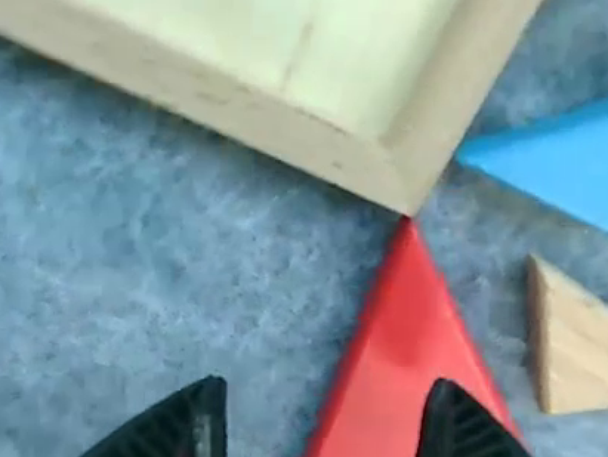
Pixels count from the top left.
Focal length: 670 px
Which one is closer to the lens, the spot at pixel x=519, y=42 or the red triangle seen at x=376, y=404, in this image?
the spot at pixel x=519, y=42
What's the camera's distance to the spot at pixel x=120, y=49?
11 centimeters
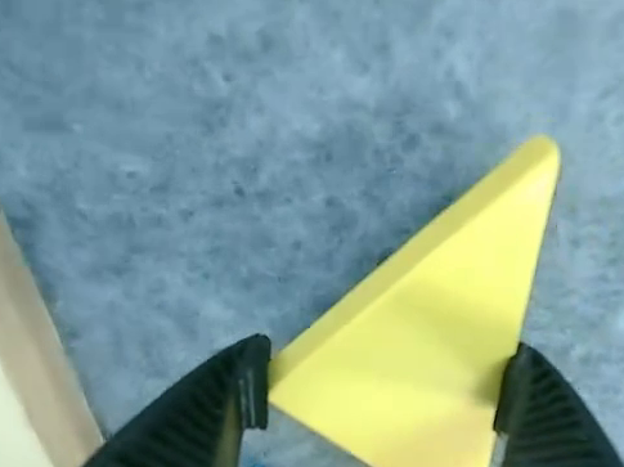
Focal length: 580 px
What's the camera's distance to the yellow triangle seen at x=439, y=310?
11 centimeters
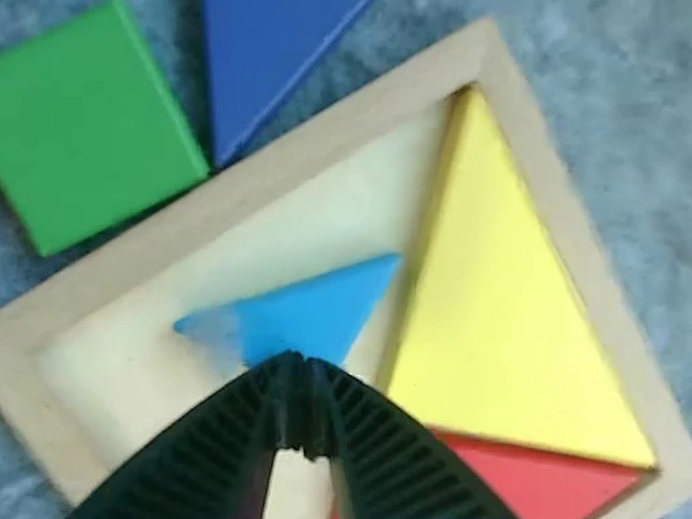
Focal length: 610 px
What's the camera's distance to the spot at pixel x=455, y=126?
13 centimeters
